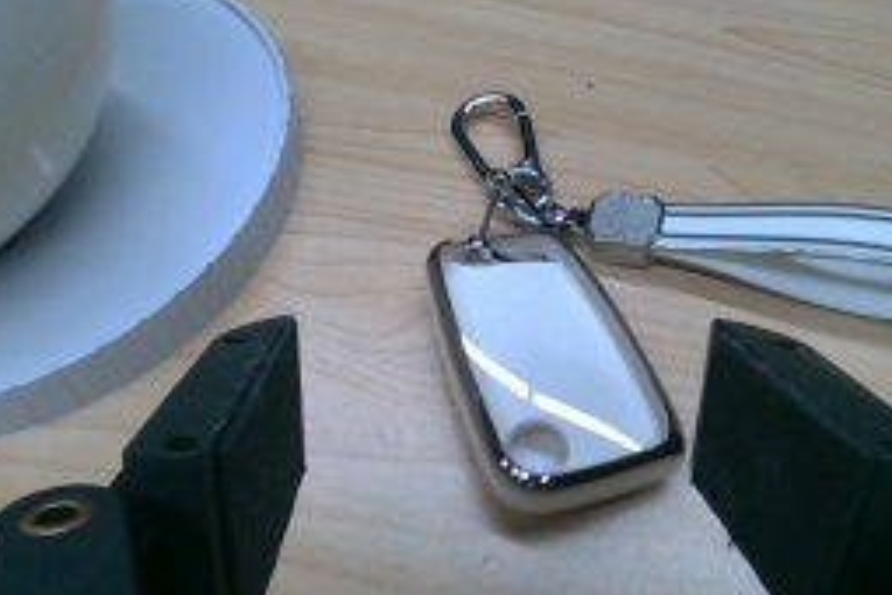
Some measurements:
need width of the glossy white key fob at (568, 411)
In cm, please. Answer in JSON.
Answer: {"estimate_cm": 4.0}
